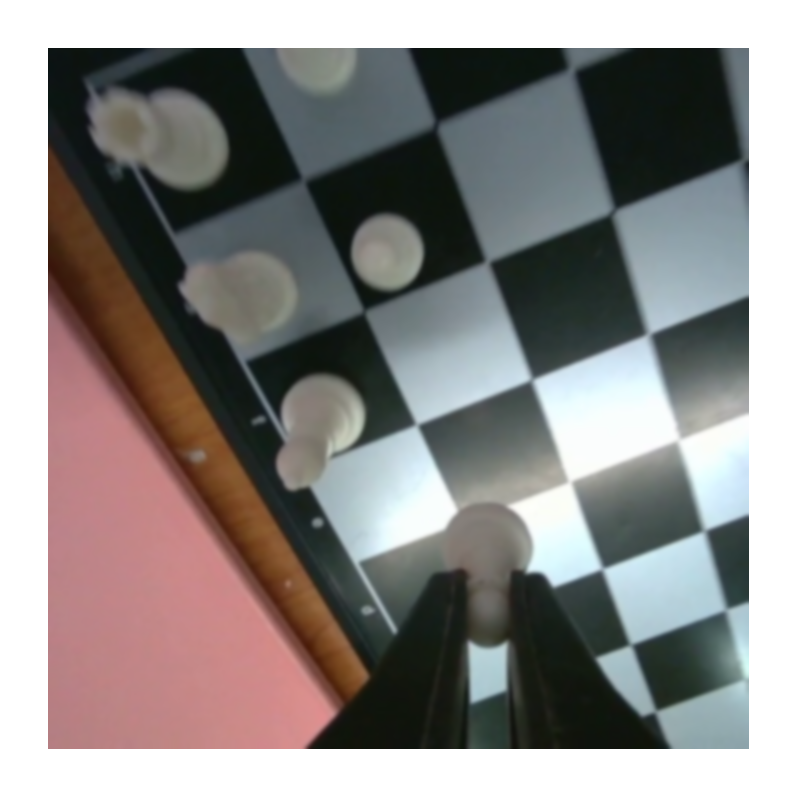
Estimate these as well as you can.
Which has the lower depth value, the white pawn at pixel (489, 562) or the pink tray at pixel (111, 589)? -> The white pawn, I think.
